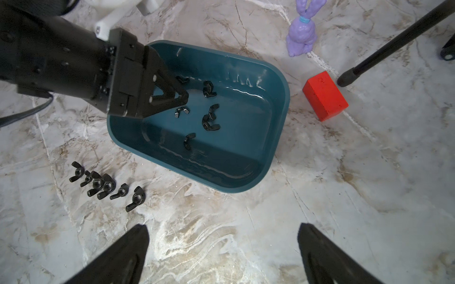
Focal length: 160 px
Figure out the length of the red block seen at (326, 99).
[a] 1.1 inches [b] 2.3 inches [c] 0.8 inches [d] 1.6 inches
b
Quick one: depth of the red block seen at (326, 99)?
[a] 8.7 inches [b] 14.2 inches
a
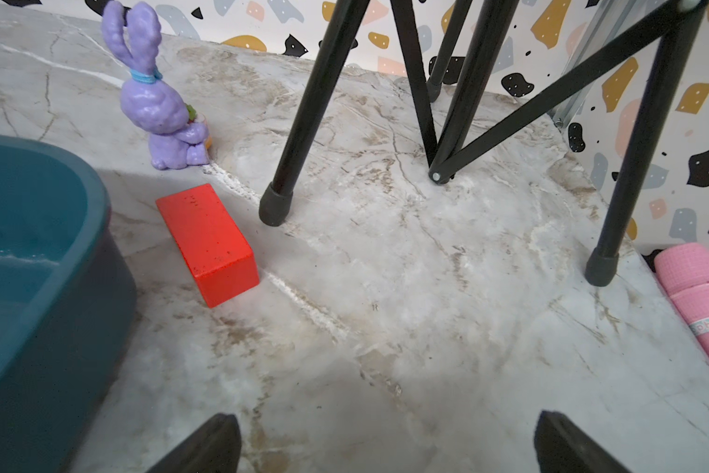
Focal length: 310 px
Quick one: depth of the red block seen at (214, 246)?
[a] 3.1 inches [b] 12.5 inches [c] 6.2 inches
c
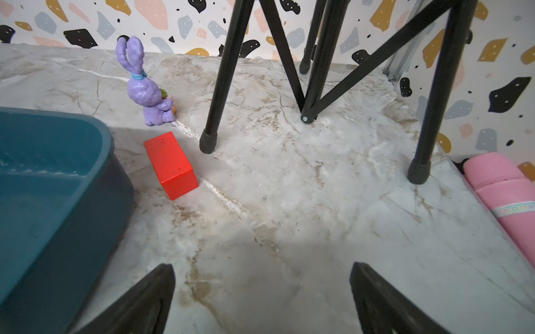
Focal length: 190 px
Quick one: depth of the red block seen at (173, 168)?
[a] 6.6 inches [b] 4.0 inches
a
